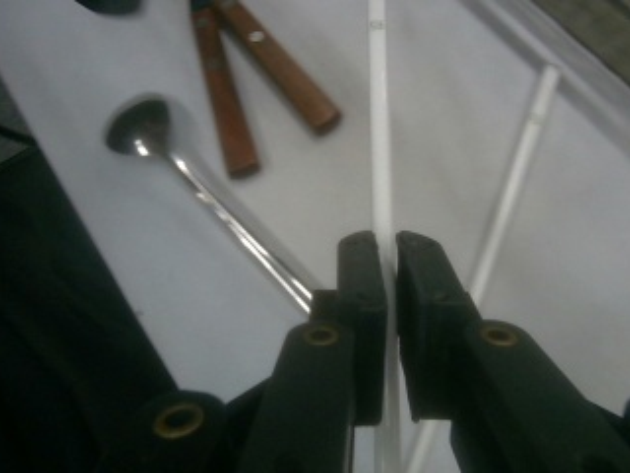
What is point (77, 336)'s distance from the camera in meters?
0.26

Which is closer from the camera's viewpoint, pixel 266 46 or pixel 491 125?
pixel 491 125

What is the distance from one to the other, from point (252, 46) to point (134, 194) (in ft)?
0.31

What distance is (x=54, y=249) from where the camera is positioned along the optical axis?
0.941ft

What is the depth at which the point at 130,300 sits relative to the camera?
20.6 cm

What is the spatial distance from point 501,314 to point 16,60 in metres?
0.29

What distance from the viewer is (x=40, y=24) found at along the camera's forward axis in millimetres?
258

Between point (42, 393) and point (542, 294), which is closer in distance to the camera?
point (542, 294)

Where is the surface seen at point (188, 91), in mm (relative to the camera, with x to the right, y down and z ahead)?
(-66, -76, 230)

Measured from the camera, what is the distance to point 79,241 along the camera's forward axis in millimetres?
286

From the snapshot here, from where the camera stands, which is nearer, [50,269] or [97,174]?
[97,174]

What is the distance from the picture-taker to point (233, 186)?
0.694 feet

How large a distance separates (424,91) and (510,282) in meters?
0.10

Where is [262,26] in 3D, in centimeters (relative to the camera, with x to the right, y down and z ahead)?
(-2.6, -10.6, 21.9)

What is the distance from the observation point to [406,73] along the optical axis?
0.686 ft

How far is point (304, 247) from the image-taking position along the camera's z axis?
0.20 m

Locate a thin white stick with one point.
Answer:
(378, 119)
